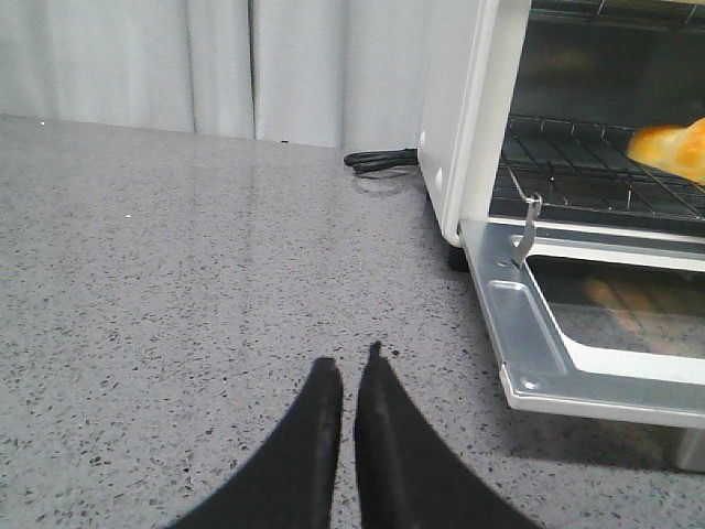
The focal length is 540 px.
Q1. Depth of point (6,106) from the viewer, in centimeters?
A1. 65.4 cm

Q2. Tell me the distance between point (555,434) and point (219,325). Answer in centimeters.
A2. 16.8 cm

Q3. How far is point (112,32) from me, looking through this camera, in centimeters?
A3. 61.0 cm

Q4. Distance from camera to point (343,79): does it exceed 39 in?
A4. No

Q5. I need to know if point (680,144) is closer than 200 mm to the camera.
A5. No

